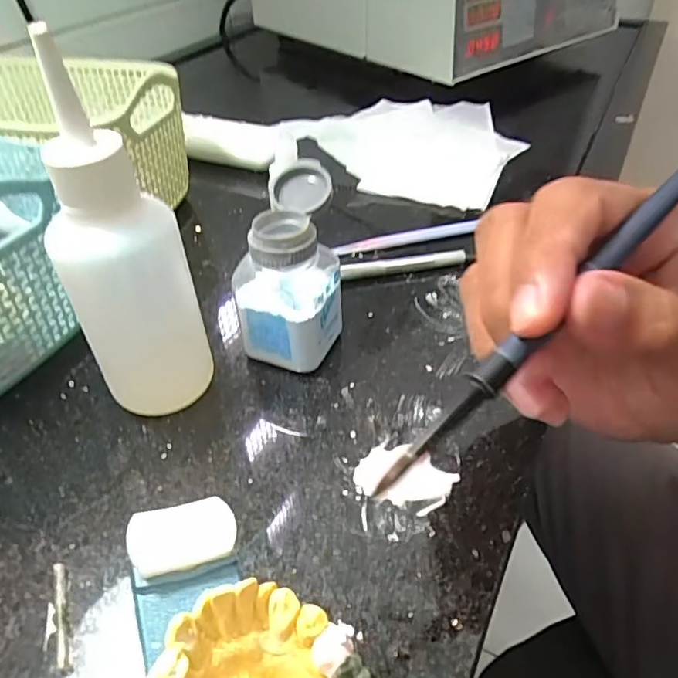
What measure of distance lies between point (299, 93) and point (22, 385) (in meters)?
0.60

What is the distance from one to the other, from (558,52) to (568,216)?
63.7 cm

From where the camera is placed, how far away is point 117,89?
0.38 m

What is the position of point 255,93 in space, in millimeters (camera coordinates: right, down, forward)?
(-123, -364, 802)

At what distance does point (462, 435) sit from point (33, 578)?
17.1 cm

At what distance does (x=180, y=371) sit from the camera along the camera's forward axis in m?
0.23

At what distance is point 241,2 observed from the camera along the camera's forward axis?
805mm

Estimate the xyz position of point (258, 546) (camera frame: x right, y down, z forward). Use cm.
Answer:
(-2.9, 7.5, 19.7)

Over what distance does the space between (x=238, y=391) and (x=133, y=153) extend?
0.526ft

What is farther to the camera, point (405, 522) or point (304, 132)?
point (304, 132)

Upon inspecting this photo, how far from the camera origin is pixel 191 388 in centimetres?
23.8

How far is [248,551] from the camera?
0.20 metres

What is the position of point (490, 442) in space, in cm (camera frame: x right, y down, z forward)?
(6.4, 4.3, 22.9)

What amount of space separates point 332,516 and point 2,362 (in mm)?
162

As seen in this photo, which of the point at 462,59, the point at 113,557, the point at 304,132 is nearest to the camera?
the point at 113,557

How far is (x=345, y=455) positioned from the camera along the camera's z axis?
22.7 centimetres

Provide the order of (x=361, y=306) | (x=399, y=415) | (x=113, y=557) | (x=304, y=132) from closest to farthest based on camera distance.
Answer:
(x=113, y=557) → (x=399, y=415) → (x=361, y=306) → (x=304, y=132)

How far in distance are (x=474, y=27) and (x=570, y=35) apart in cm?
18.9

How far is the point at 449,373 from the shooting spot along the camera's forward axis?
0.854ft

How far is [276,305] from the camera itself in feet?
0.81

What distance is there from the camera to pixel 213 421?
242 millimetres

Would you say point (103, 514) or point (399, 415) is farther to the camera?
point (399, 415)

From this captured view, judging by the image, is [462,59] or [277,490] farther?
[462,59]
